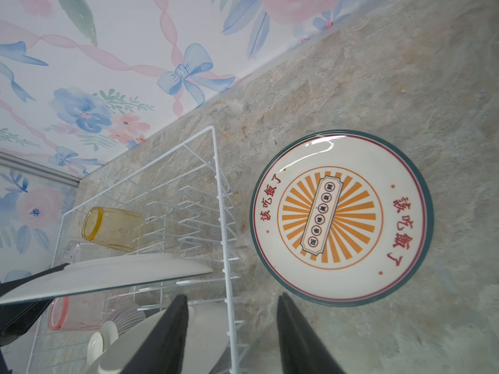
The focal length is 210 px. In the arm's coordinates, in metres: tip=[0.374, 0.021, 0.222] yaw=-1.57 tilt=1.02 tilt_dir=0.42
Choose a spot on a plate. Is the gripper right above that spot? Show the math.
Plate: at (342, 205)
Going straight down, the gripper lands at: (319, 295)
Gap right in the image ~ 0.042 m
Gap up in the image ~ 0.095 m
Image right, in the arm's axes = (cos(yaw), sin(yaw)) = (cos(-1.57), sin(-1.57)) = (0.001, -1.000)
Image up, in the arm's axes = (-sin(yaw), cos(yaw)) = (1.000, 0.001)
Move = gap right * image right + gap up * image up = 0.042 * (0.001, -1.000) + 0.095 * (1.000, 0.001) = (0.095, -0.042) m
New position = tip + move = (0.374, 0.021) + (0.095, -0.042) = (0.469, -0.021) m
Distance to move = sqrt(0.095**2 + (-0.042)**2) = 0.104 m
Lined up (within 0.02 m)? 0.104 >= 0.02, so no
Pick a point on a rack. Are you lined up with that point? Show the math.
Rack: at (180, 191)
Going straight down, the gripper lands at: (319, 295)
Gap right in the image ~ -0.264 m
Gap up in the image ~ 0.190 m
Image right, in the arm's axes = (cos(yaw), sin(yaw)) = (cos(-1.57), sin(-1.57)) = (0.001, -1.000)
Image up, in the arm's axes = (-sin(yaw), cos(yaw)) = (1.000, 0.001)
Move = gap right * image right + gap up * image up = -0.264 * (0.001, -1.000) + 0.190 * (1.000, 0.001) = (0.190, 0.264) m
New position = tip + move = (0.374, 0.021) + (0.190, 0.264) = (0.564, 0.285) m
Distance to move = sqrt(0.190**2 + 0.264**2) = 0.325 m
Lined up (within 0.02 m)? 0.325 >= 0.02, so no
